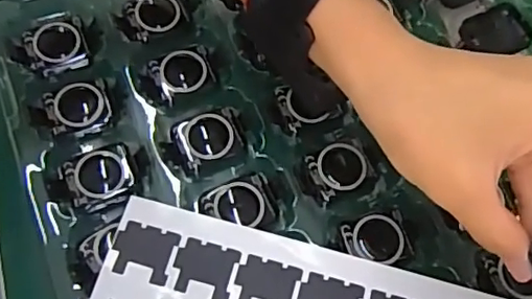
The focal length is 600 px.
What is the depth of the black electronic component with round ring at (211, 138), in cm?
35.4
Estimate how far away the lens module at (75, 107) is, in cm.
35.6
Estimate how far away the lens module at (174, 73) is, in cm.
36.8
